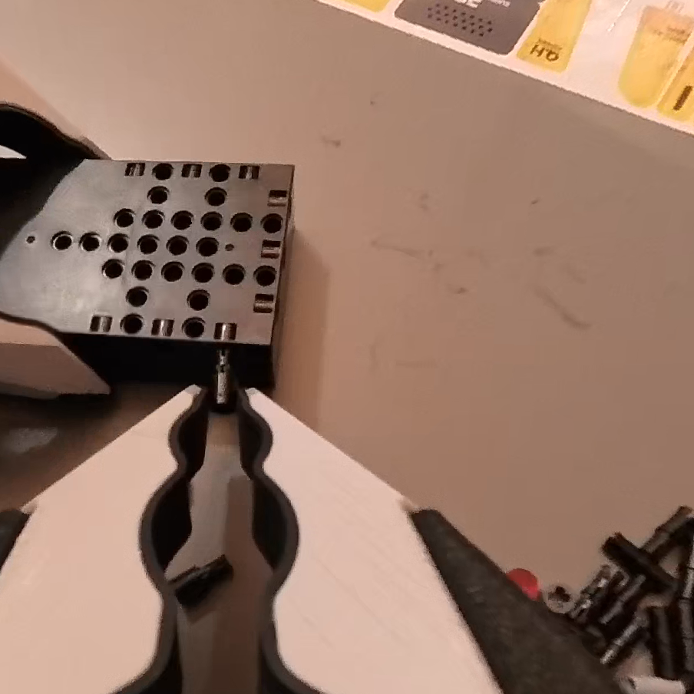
Prompt: Which one is deeper in the image, point column 610, row 693 or point column 394, row 449?
Response: point column 394, row 449

Prompt: So is point column 553, row 199 further from the camera than 16 inches, would you say? Reply YES or NO.
Response: NO

Prompt: Checking: how far is point column 461, row 558 from point column 610, row 693? In inches, please.
Response: roughly 0.9 inches

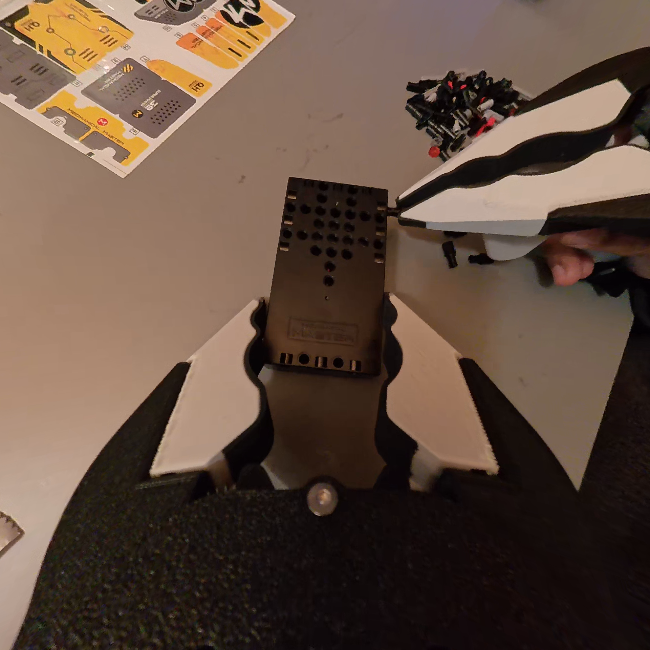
Prompt: Which one is deeper in the image, point column 332, row 248 or point column 447, row 444?
Response: point column 332, row 248

Prompt: So is point column 501, row 255 further from the camera than 3 inches, would you say? Reply YES or NO.
Response: YES

Prompt: Checking: how far is point column 110, row 181 from point column 332, row 248? In inches, please.
Response: roughly 5.2 inches

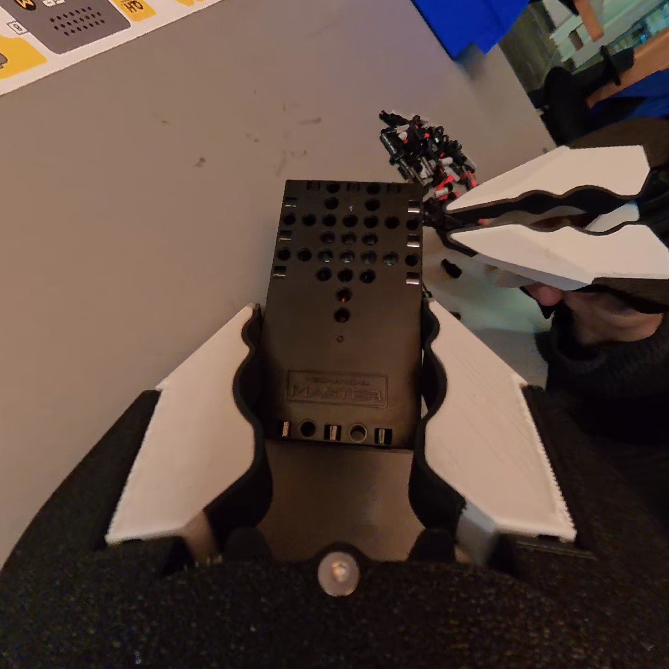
Prompt: Which one is deeper in the image, point column 596, row 142 or point column 123, row 651?
Response: point column 596, row 142

Prompt: So is point column 492, row 431 further from the camera than 1.8 inches, would you say? Reply YES or NO.
Response: YES

Prompt: Checking: how far is point column 175, row 293 from point column 540, row 56? In inches, please.
Response: roughly 217.2 inches

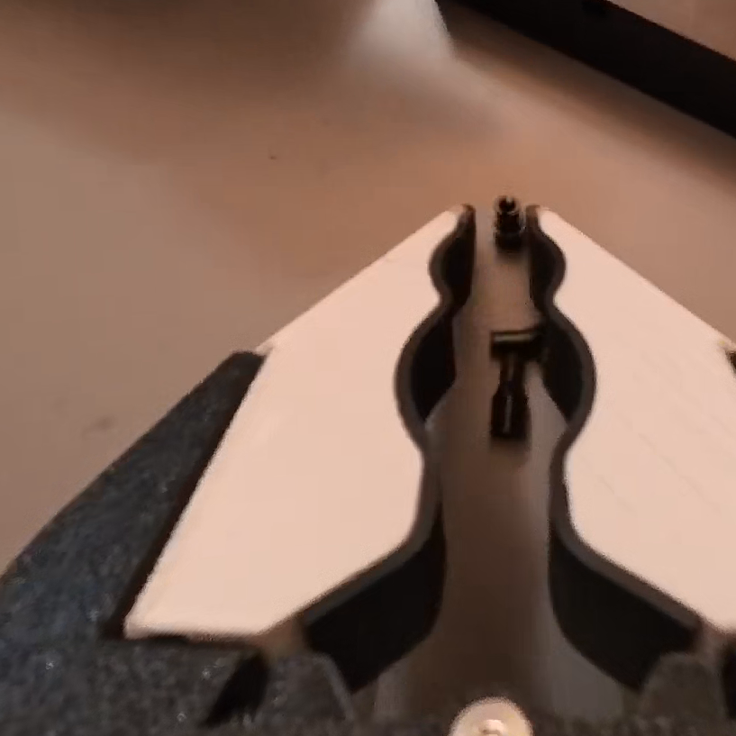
Prompt: Which one is deeper in the image, point column 7, row 180 or point column 701, row 576?
Response: point column 7, row 180

Prompt: So is point column 163, row 495 further from the camera than 1.5 inches, would you say? Reply YES or NO.
Response: YES

Prompt: Checking: how far is point column 701, row 576 from point column 23, row 536? In inches, please.
Response: roughly 5.5 inches

